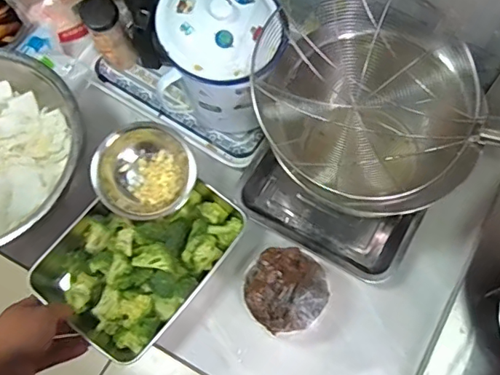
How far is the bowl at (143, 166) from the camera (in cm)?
69.5
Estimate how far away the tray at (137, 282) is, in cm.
68.4
